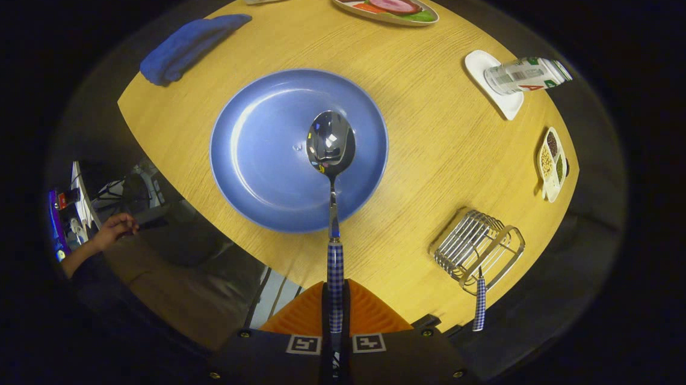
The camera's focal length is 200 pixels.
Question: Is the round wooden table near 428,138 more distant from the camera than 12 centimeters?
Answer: Yes.

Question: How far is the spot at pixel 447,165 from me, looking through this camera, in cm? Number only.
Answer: 24.2

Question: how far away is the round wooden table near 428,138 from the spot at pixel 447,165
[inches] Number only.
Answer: 2.0

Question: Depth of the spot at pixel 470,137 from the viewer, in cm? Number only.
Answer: 23.5

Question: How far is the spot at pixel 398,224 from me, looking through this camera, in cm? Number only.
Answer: 25.2

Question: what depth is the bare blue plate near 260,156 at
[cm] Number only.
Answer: 21.7

